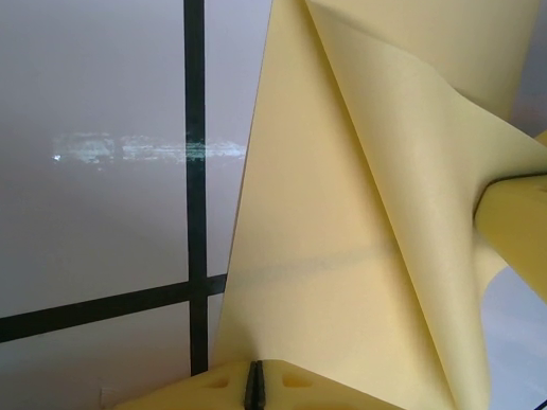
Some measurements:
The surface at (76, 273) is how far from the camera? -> approx. 6.6 cm
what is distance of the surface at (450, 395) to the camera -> approx. 13.8 cm
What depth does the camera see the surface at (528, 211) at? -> approx. 10.4 cm
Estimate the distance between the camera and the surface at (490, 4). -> approx. 12.7 cm
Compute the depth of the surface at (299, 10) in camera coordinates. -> approx. 8.6 cm
